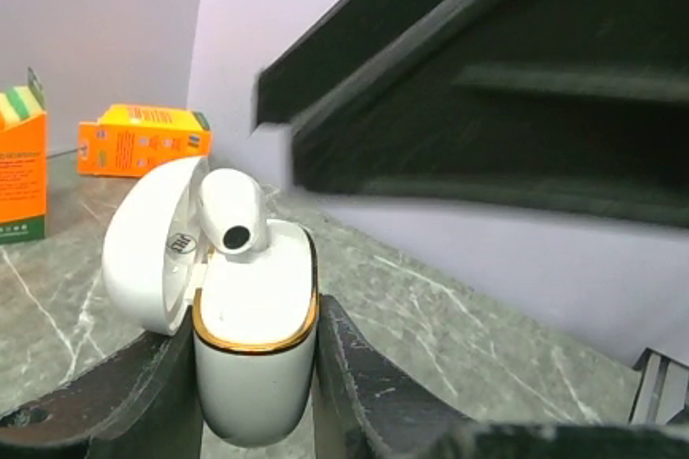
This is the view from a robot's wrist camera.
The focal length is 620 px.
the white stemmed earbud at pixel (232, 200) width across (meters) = 0.013
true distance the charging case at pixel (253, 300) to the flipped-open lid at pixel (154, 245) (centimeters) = 2.2
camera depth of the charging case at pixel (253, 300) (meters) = 0.116
